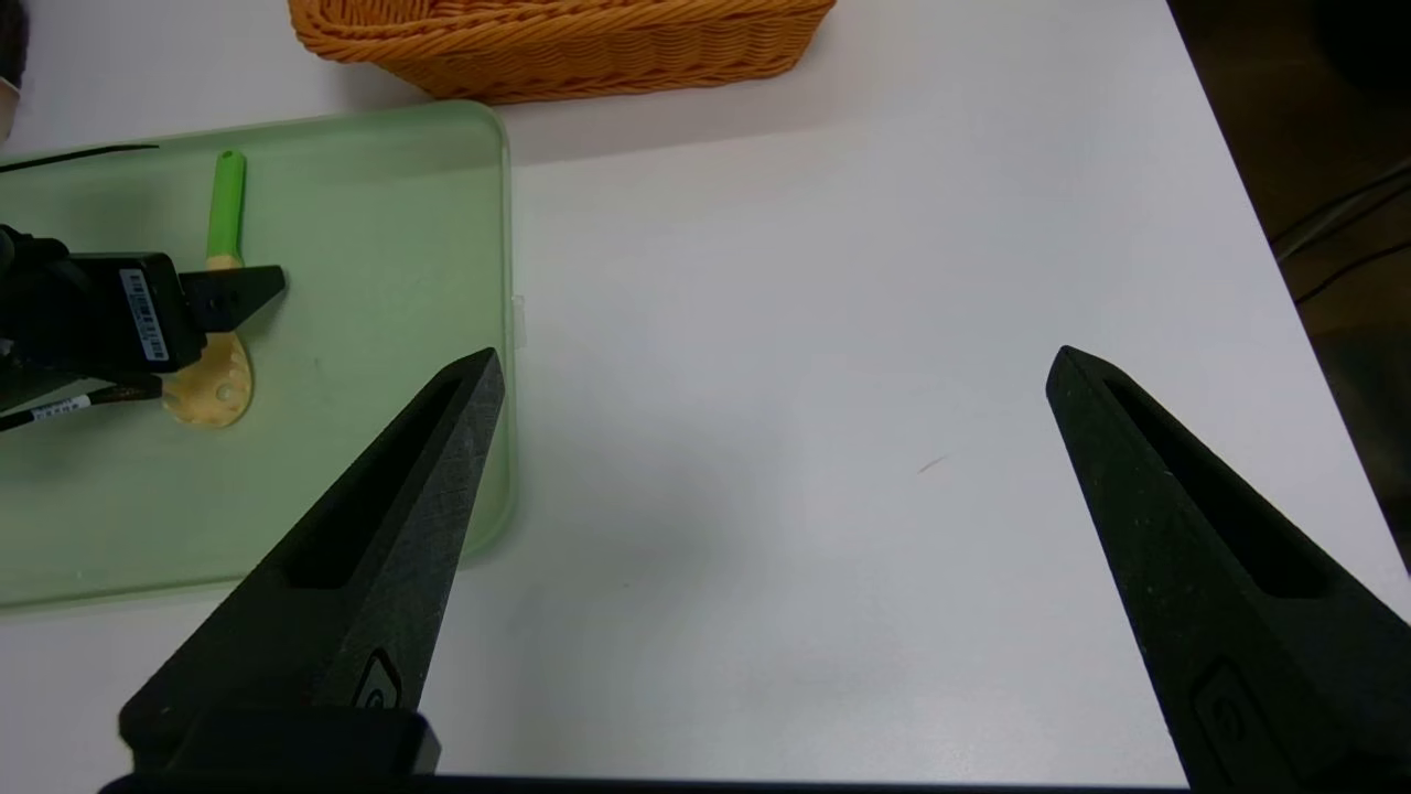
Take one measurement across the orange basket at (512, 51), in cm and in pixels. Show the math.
Actual size ≈ 25.4 cm
Opposite edges: (311, 51), (803, 51)
Size in the image = 803 − 311 = 492 px
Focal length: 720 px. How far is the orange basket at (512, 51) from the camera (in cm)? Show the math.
Distance = focal length × actual size ÷ size in the image = 720 × 25.4 ÷ 492 = 37.2 cm
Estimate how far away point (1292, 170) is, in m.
1.26
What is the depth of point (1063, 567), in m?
0.33
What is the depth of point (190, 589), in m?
0.34
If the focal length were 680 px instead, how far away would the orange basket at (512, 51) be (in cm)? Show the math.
Distance = focal length × actual size ÷ size in the image = 680 × 25.4 ÷ 492 = 35.1 cm
